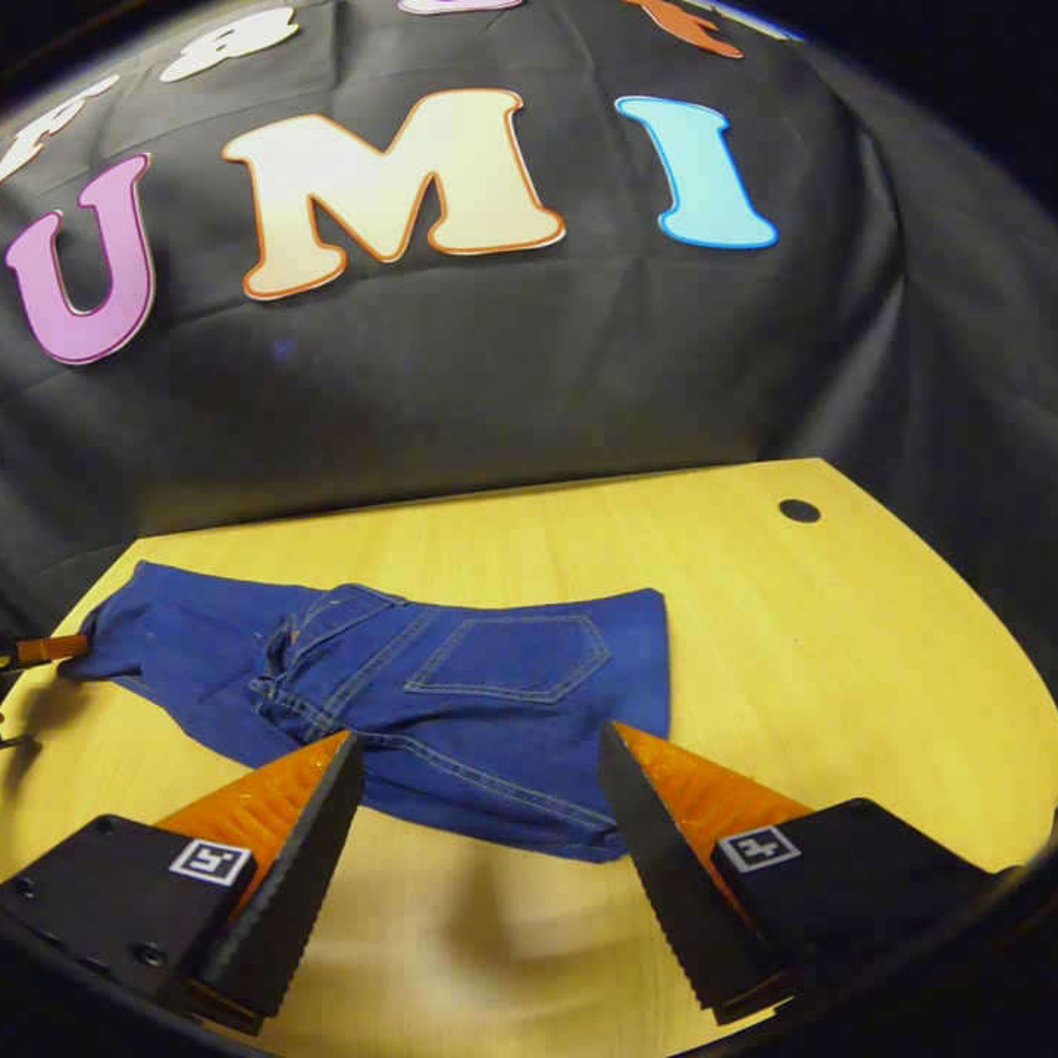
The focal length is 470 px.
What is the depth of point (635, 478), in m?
0.613
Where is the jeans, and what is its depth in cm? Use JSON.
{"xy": [478, 692], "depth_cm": 28.8}
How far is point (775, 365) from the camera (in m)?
0.512
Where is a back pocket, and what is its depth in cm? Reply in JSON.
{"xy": [523, 659], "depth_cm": 32.2}
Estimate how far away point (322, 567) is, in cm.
53.0
